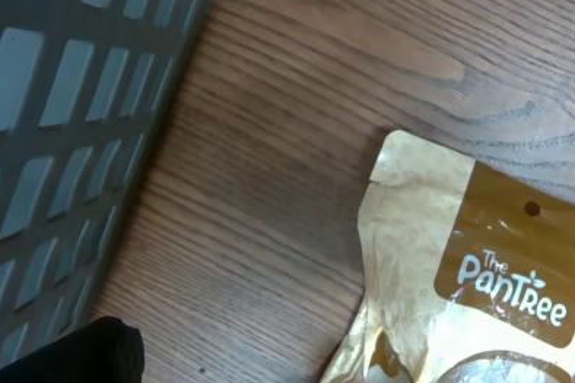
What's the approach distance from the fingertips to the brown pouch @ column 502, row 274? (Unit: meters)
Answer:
0.099 m
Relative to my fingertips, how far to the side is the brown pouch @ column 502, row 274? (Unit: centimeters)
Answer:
6.4 cm right
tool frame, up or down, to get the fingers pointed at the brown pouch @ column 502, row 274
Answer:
down
